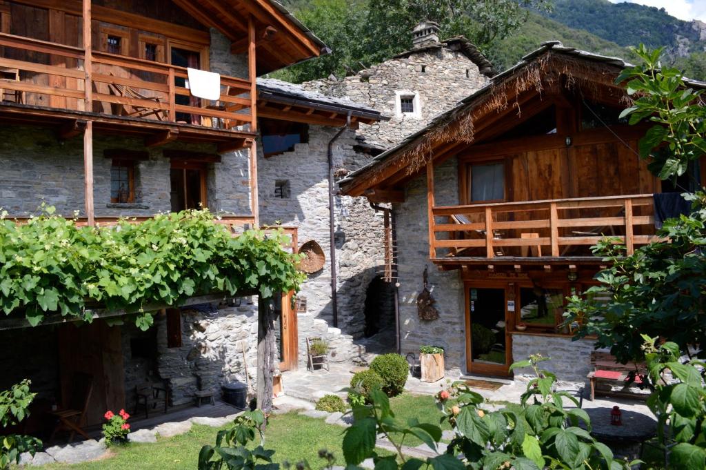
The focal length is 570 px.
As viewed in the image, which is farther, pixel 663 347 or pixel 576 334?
pixel 576 334

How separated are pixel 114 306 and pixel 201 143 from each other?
5374mm

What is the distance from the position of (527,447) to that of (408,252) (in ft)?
36.5

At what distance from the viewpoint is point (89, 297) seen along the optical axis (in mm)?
7527

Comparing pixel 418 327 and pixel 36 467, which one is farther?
pixel 418 327

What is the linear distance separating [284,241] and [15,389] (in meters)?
5.30

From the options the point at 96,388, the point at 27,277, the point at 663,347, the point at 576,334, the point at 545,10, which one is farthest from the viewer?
the point at 545,10

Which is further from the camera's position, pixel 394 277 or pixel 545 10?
pixel 545 10

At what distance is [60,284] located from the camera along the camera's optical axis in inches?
280

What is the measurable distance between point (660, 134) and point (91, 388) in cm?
935

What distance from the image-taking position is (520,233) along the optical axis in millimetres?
12133

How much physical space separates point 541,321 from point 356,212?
6.66 metres

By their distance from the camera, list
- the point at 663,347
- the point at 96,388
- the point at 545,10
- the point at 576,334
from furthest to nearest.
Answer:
the point at 545,10
the point at 96,388
the point at 576,334
the point at 663,347

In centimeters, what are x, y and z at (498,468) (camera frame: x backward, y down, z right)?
(-230, 94, 59)

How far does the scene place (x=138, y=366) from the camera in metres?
11.5

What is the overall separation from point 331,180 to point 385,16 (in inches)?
712

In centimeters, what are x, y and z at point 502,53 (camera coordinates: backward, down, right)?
(-3541, -1127, 928)

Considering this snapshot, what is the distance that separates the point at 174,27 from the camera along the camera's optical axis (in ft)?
39.0

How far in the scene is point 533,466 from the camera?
219cm

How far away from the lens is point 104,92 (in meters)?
11.1

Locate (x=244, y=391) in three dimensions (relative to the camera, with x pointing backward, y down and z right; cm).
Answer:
(-1159, 318, -221)

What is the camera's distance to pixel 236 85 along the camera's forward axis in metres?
11.5

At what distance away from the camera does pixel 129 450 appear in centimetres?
852
